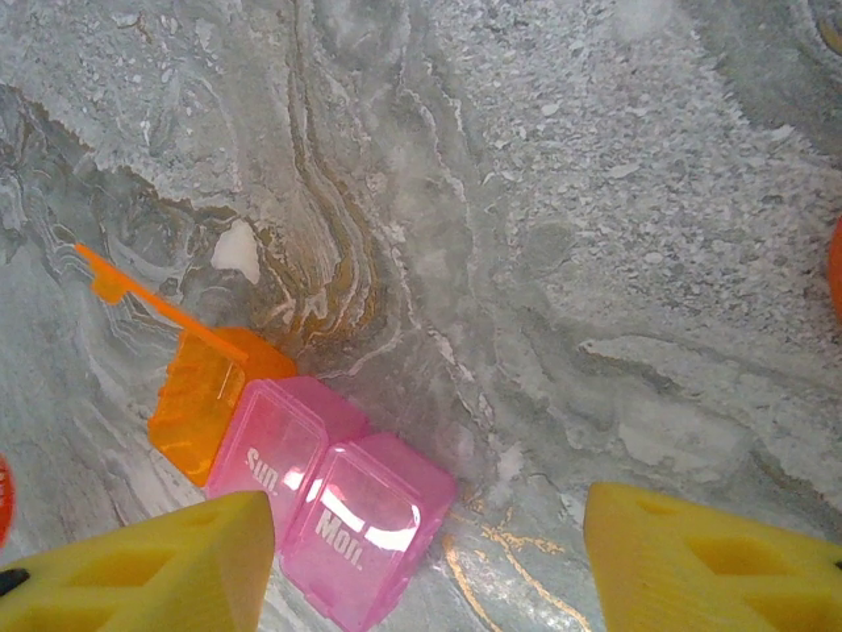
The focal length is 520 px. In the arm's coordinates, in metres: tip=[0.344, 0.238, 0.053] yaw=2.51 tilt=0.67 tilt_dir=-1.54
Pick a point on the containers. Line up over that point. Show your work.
Containers: at (316, 487)
Where the gripper would land: (493, 469)
Offset right in the image ≈ -0.036 m
Offset up in the image ≈ -0.003 m
Image right, in the arm's axes = (cos(yaw), sin(yaw)) = (cos(2.51), sin(2.51)) = (-0.807, 0.590)
Image up, in the arm's axes = (-sin(yaw), cos(yaw)) = (-0.590, -0.807)
Move = offset right × image right + offset up × image up = -0.036 × (-0.807, 0.590) + (-0.003) × (-0.590, -0.807) = (0.031, -0.019) m
Goal = tip + move = (0.344, 0.238) + (0.031, -0.019) = (0.375, 0.219) m
Distance to move = √(0.031² + (-0.019)²) = 0.036 m
Lined up to begin with (within 0.02 m)? 0.036 ≥ 0.02, so no
